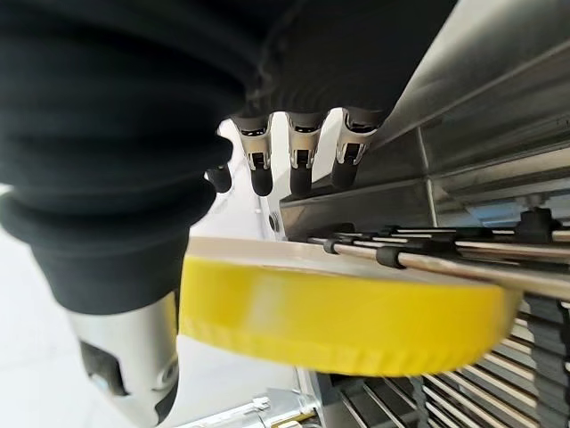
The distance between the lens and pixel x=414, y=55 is 7.7 cm.
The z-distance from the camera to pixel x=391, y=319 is 9.7 cm.
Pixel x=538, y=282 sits 10.1 cm from the camera.
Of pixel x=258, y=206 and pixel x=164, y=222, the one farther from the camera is pixel x=258, y=206.
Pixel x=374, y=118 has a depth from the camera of 11.7 cm.
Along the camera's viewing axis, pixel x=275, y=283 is 10.8 cm out.
